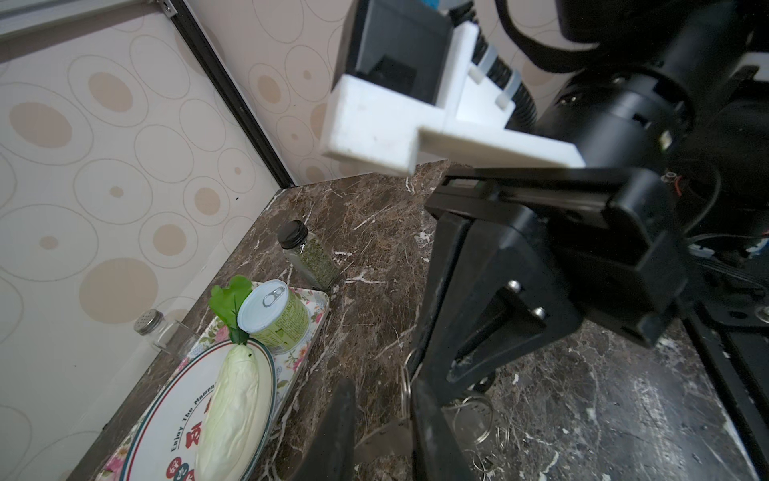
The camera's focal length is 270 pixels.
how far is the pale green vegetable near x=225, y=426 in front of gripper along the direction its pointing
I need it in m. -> approximately 0.105 meters
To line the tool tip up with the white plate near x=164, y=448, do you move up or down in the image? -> down
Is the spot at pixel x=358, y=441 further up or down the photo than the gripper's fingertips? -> down
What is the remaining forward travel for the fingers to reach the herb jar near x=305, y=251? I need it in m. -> approximately 0.272 meters
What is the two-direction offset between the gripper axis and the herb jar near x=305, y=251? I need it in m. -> 0.107 meters left, then 0.098 meters down
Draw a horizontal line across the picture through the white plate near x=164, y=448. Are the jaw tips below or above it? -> above
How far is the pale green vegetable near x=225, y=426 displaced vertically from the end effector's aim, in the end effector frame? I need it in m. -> 0.201 meters down
